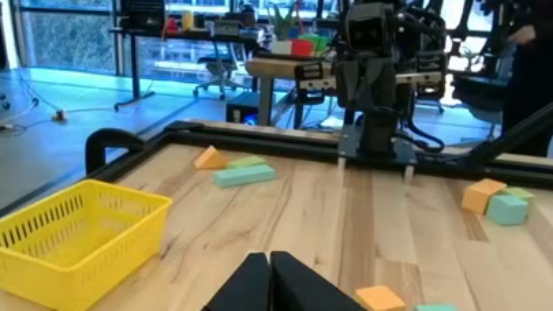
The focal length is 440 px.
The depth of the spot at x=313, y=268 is 448 millimeters.
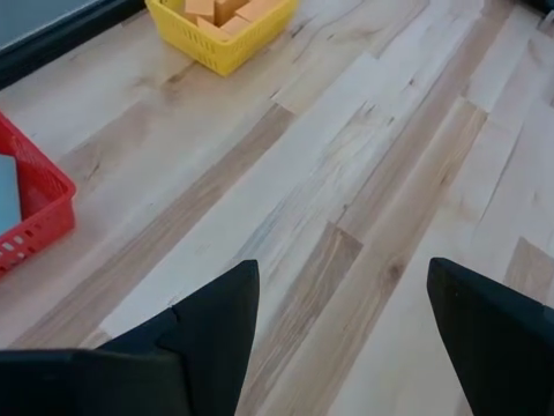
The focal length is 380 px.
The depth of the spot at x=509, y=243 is 365 millimeters.
